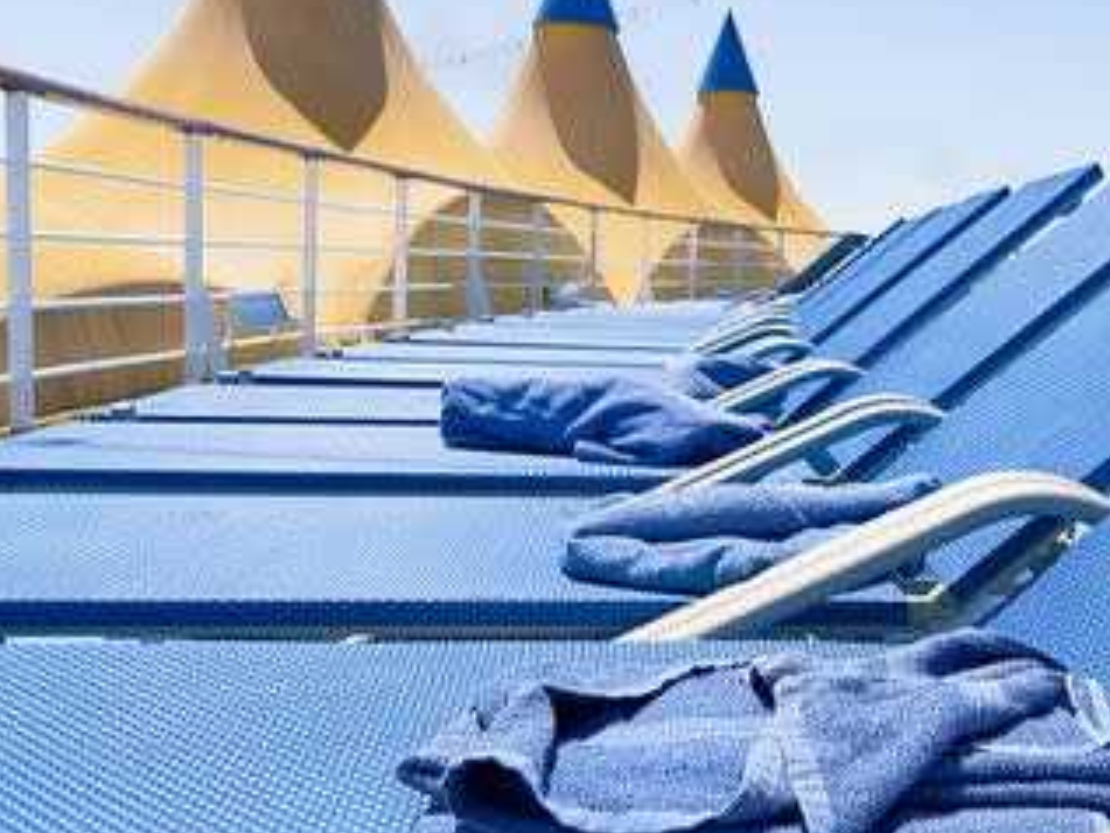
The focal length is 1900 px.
Of the two, the rolled towel @ (772, 778) and the chair armrest @ (877, 551), the farther is the chair armrest.
